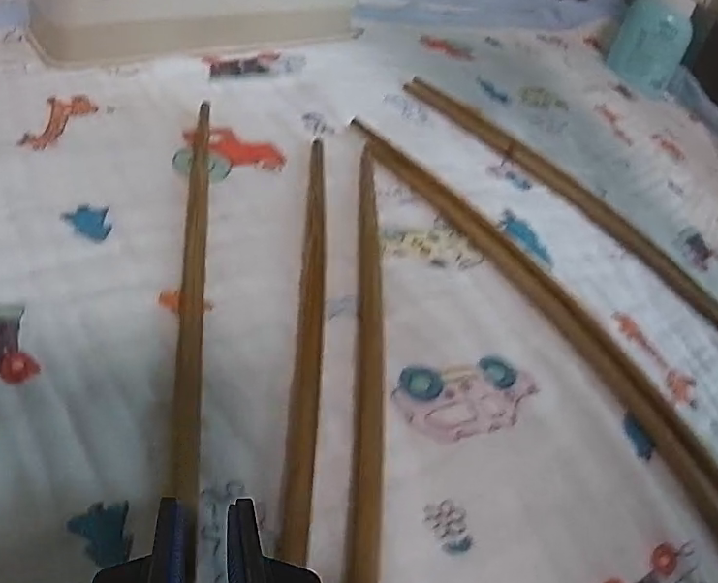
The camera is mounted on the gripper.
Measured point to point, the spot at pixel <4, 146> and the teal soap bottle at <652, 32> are 0.567 m apart.
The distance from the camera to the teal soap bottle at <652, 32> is 0.501 m.
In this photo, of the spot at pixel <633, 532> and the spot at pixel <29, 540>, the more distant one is the spot at pixel <633, 532>.
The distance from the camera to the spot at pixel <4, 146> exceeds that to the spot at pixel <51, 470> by 0.071 m.
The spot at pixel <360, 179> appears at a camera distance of 0.244 m.
